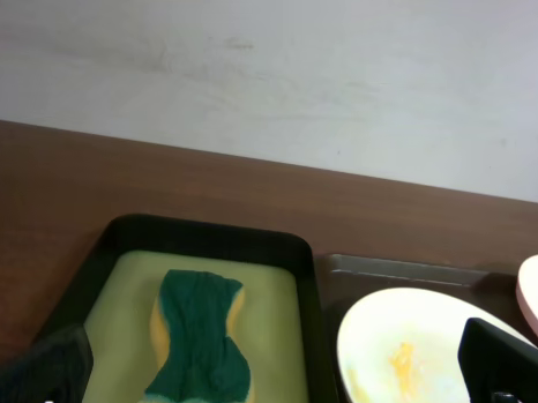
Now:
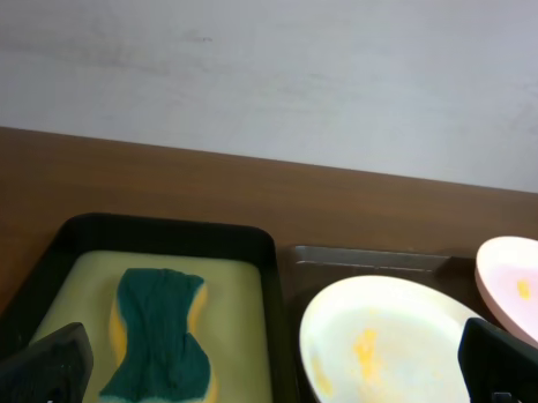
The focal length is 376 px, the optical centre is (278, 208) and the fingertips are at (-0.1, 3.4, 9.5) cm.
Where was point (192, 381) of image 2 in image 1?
[233, 385]
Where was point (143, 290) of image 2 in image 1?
[184, 292]
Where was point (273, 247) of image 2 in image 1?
[310, 255]
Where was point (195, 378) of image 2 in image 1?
[236, 382]
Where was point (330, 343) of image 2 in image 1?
[367, 355]
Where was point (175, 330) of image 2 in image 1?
[216, 333]
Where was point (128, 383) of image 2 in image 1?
[171, 383]
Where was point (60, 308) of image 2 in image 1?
[104, 306]
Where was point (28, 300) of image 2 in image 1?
[76, 297]
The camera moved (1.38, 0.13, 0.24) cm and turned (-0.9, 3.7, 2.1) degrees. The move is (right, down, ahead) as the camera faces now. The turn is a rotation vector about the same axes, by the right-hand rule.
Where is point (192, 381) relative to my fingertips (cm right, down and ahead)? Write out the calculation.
Same point in image 1: (233, 385)
Lens distortion: small
With the camera's turn undone = (233, 385) rotated by (0.9, -3.7, -2.1) degrees = (215, 381)
Shift in x = 215 - 192 = 23 px
Pixels from centre = 215 - 278 = -63 px
Depth = (focal length * move right - pixels from centre * move ahead) / shift = (376 * 1.38 - (-63) * 0.24) / 23 = (518.88 - (-15.12)) / 23 = 534 / 23 = 23.2 cm
Right of the camera = (x - centre x) * depth / focal length = (192 - 278) * 23.2 / 376 = -5.3 cm
Down from the camera = (y - centre y) * depth / focal length = (381 - 208) * 23.2 / 376 = 10.7 cm
From the fingertips = (right, down, depth) - fingertips = (-5.3, 10.7, 23.2) - (-0.1, 3.4, 9.5) = (-5.2, 7.3, 13.7) cm
Between the fingers? no
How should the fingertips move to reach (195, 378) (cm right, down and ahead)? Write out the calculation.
Same point in image 1: (236, 382)
Lens distortion: small
With the camera's turn undone = (236, 382) rotated by (0.9, -3.7, -2.1) degrees = (218, 378)
Shift in x = 218 - 195 = 23 px
Pixels from centre = 218 - 278 = -60 px
Depth = (focal length * move right - pixels from centre * move ahead) / shift = (376 * 1.38 - (-60) * 0.24) / 23 = (518.88 - (-14.4)) / 23 = 533.28 / 23 = 23.2 cm
Right of the camera = (x - centre x) * depth / focal length = (195 - 278) * 23.2 / 376 = -5.1 cm
Down from the camera = (y - centre y) * depth / focal length = (378 - 208) * 23.2 / 376 = 10.5 cm
From the fingertips = (right, down, depth) - fingertips = (-5.1, 10.5, 23.2) - (-0.1, 3.4, 9.5) = (-5.0, 7.1, 13.7) cm
Between the fingers? no
